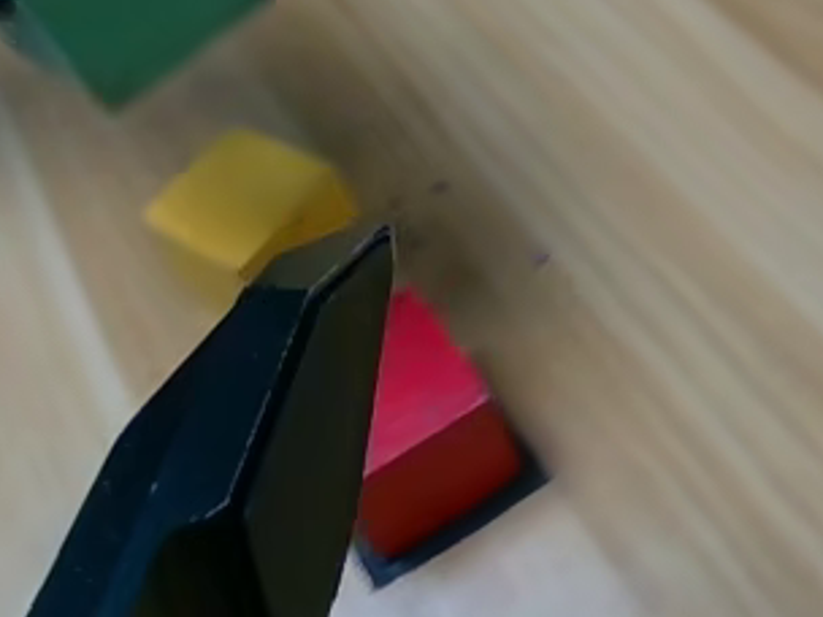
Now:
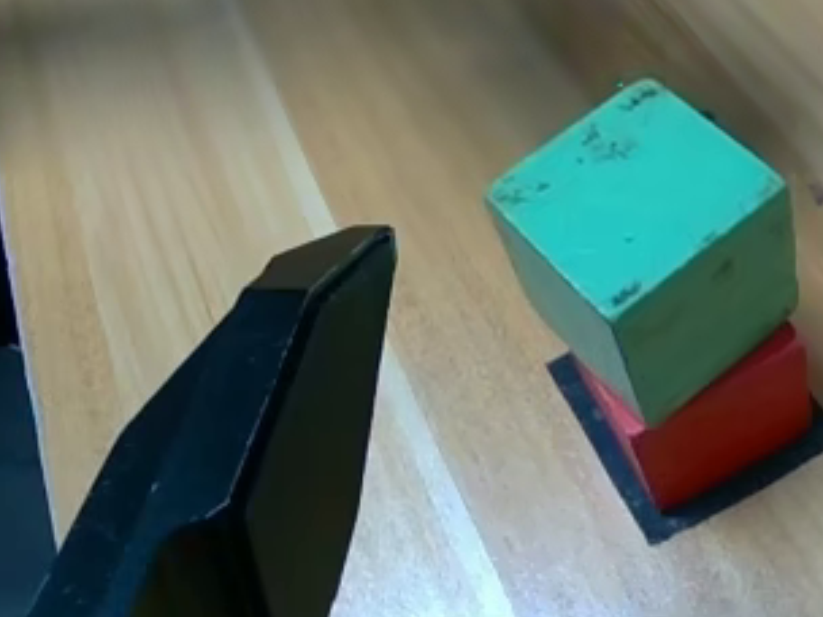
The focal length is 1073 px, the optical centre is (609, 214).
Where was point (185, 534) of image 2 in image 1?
on the gripper
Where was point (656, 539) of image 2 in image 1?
[382, 584]
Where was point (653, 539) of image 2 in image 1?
[379, 584]
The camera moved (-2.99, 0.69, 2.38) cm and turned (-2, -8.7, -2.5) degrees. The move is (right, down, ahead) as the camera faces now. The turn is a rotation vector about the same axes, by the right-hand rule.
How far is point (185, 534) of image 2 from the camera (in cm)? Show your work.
In image 1: it moves with the camera, so can't triangulate
Depth ≈ 8.0 cm
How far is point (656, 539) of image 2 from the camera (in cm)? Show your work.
In image 1: (382, 584)
Lens distortion: small
Corrected for the turn = (382, 584) rotated by (2, 8.7, 2.5) degrees = (535, 529)
Disparity in x = 535 - 656 = -121 px
Pixels from centre = 535 - 609 = -74 px
Depth = (focal length * move right - pixels from centre * move ahead) / disparity = (1073 * (-2.99) - (-74) * 2.38) / (-121) = (-3208.27 - (-176.12)) / (-121) = -3032.15 / (-121) = 25.1 cm
